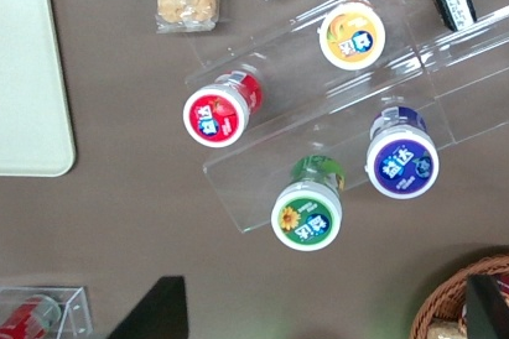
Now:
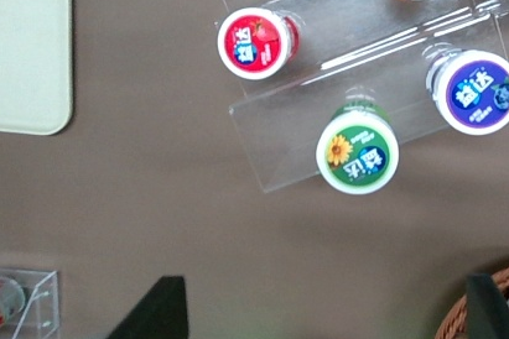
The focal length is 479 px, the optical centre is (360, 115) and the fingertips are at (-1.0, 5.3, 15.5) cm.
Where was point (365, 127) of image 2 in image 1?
[309, 199]
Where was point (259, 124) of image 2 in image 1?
[230, 178]
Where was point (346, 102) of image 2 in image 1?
[302, 155]
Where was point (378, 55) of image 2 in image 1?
[327, 112]
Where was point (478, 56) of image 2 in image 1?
[399, 135]
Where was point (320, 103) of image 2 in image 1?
[280, 157]
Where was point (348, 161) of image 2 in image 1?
[298, 226]
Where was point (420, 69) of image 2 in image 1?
[365, 123]
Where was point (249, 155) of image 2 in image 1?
[225, 204]
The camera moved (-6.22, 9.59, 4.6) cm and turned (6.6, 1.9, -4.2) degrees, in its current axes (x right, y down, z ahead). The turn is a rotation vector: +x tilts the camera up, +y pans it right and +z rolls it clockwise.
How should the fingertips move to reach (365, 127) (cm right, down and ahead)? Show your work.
Match in image 1: (309, 199)
Lens distortion: small
Corrected for the turn = (309, 199) rotated by (-6.6, -1.9, 4.2) degrees = (283, 253)
Parallax in y = 253 - 127 = 126 px
Pixels from centre = 253 - 115 = 138 px
Depth = (focal length * move down - pixels from centre * move ahead) / parallax = (479 * 9.59 - 138 * 4.6) / 126 = (4593.61 - 634.8) / 126 = 3958.81 / 126 = 31.4 cm
Right of the camera = (x - centre x) * depth / focal length = (365 - 360) * 31.4 / 479 = 0.3 cm
Down from the camera = (y - centre y) * depth / focal length = (127 - 115) * 31.4 / 479 = 0.8 cm
Offset = (right, down, depth) - fingertips = (0.3, 0.8, 31.4) - (-1.0, 5.3, 15.5) = (1.3, -4.5, 15.9) cm
If I closed now, would that point be between the fingertips? no
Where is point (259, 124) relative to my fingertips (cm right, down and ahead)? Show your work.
Match in image 1: (230, 178)
Lens distortion: small
Corrected for the turn = (230, 178) rotated by (-6.6, -1.9, 4.2) degrees = (203, 225)
Parallax in y = 225 - 124 = 101 px
Pixels from centre = 225 - 115 = 110 px
Depth = (focal length * move down - pixels from centre * move ahead) / parallax = (479 * 9.59 - 110 * 4.6) / 101 = (4593.61 - 506) / 101 = 4087.61 / 101 = 40.5 cm
Right of the camera = (x - centre x) * depth / focal length = (259 - 360) * 40.5 / 479 = -8.5 cm
Down from the camera = (y - centre y) * depth / focal length = (124 - 115) * 40.5 / 479 = 0.8 cm
Offset = (right, down, depth) - fingertips = (-8.5, 0.8, 40.5) - (-1.0, 5.3, 15.5) = (-7.5, -4.5, 25.0) cm
If I closed now, would that point be between the fingertips? no
